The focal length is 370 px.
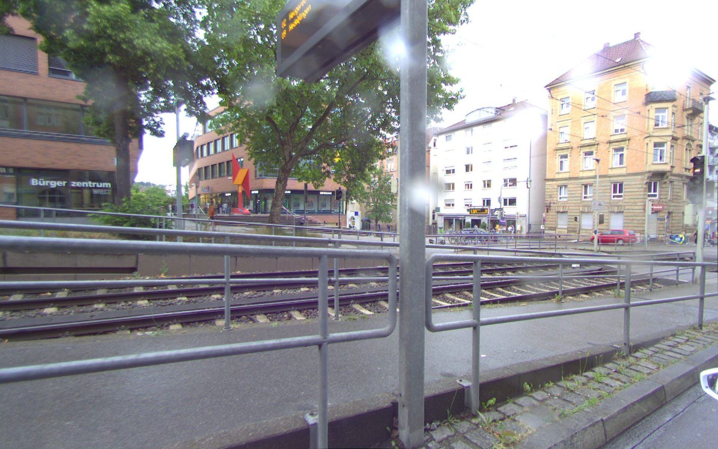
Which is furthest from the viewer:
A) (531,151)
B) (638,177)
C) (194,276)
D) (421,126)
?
(531,151)

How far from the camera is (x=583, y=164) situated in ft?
152

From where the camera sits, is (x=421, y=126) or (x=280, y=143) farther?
(x=280, y=143)

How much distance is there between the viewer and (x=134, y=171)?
24.8 m

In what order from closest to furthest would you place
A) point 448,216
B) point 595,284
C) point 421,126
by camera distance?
point 421,126 → point 595,284 → point 448,216

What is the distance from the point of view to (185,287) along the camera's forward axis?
294 inches

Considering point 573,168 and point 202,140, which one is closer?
point 573,168

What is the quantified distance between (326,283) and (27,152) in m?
22.0

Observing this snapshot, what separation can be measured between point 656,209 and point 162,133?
158 ft

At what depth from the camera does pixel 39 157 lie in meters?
21.0

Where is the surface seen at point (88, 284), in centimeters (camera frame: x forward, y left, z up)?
(780, 578, -117)

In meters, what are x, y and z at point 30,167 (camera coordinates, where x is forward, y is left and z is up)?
(21.15, 19.04, 3.29)

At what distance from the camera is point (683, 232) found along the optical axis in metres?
38.7

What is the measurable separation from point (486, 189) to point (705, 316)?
54.3m

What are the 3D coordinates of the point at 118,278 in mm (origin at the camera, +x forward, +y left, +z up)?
(8699, 5751, -1157)

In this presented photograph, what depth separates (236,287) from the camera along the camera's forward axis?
8023mm

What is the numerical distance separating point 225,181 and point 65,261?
42.2m

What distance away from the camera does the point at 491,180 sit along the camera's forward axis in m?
57.1

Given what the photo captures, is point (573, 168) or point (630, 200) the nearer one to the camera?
point (630, 200)

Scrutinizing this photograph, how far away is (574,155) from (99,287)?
170 ft

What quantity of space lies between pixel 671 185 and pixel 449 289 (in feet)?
156

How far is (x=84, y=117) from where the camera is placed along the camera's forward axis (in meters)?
15.8

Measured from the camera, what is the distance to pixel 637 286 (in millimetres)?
10625
